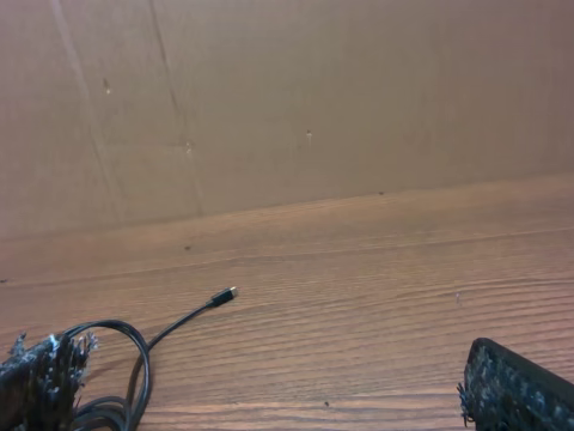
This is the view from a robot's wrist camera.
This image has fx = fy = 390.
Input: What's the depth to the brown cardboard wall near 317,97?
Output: 22.2 inches
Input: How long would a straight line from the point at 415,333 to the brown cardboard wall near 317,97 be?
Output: 14.2 inches
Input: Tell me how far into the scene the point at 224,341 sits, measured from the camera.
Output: 14.5 inches
